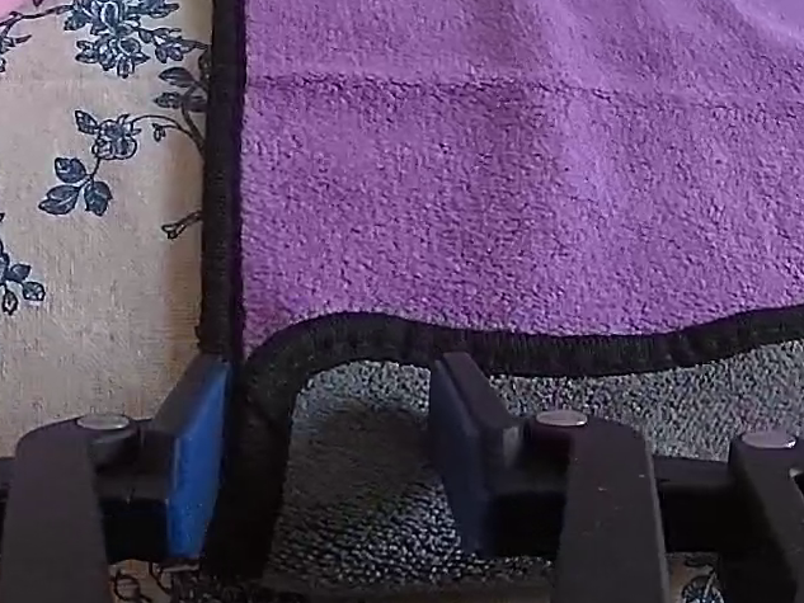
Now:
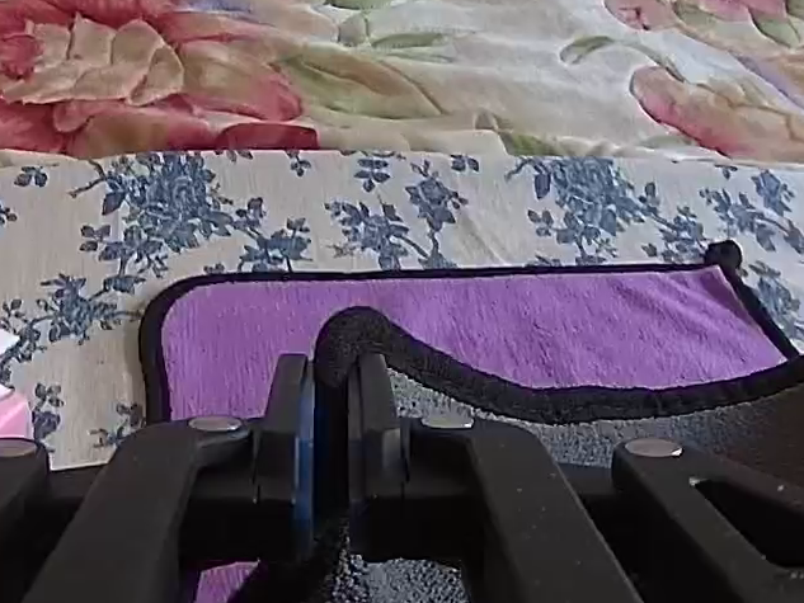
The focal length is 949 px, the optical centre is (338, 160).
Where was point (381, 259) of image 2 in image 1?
out of view
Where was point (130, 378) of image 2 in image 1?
out of view
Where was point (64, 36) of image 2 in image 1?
out of view
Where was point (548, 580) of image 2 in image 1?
on the gripper
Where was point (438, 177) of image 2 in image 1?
out of view
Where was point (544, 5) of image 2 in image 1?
out of view
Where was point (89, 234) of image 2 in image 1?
out of view
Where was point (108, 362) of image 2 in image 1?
out of view
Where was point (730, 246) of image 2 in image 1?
out of view
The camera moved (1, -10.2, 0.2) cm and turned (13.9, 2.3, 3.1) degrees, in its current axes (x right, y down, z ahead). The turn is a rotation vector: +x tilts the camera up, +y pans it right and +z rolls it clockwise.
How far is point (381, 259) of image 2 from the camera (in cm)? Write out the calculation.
In image 1: out of view, so can't triangulate
Depth ≈ 43.8 cm
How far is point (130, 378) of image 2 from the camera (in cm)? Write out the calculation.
In image 1: out of view, so can't triangulate
Depth ≈ 34.3 cm
